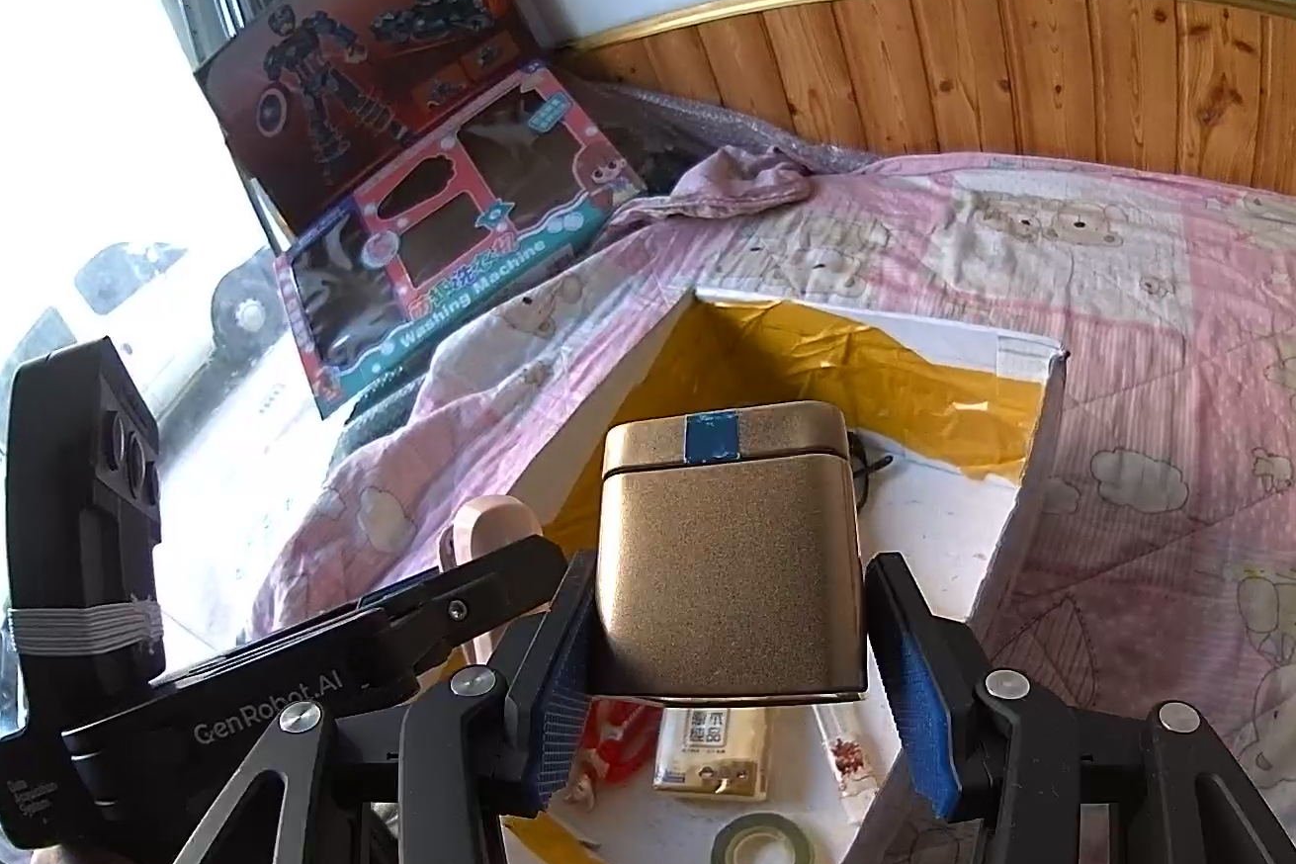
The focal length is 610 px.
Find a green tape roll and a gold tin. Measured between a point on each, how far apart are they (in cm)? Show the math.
Green tape roll: pixel (755, 824), depth ≈ 24.7 cm
Gold tin: pixel (729, 517), depth ≈ 10.3 cm
Offset across the image ≈ 18.6 cm
Depth offset = 24.7 - 10.3 = 14.4 cm
Total distance = sqrt(offset across the image^2 + depth offset^2) = sqrt(18.6^2 + 14.4^2) = 23.5 cm
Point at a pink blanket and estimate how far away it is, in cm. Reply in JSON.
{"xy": [1245, 391], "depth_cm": 32.2}
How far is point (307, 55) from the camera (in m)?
0.579
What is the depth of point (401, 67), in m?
0.657
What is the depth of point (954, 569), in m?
0.322
